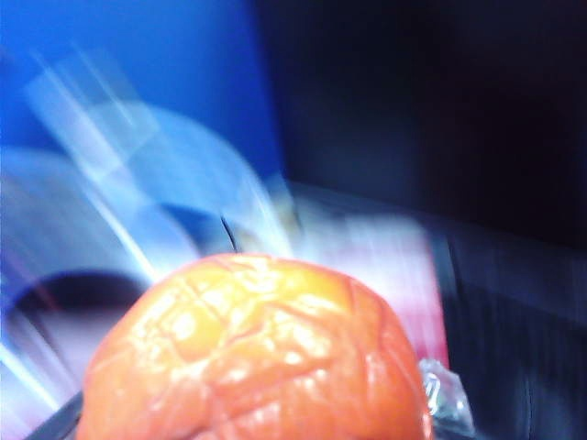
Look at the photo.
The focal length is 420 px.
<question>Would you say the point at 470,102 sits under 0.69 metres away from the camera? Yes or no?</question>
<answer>yes</answer>
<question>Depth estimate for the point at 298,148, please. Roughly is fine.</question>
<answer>46 centimetres</answer>
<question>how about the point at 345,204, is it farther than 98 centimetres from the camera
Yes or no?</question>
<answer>no</answer>
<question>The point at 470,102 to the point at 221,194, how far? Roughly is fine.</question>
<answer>51 centimetres</answer>
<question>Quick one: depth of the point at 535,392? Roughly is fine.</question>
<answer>39 centimetres</answer>
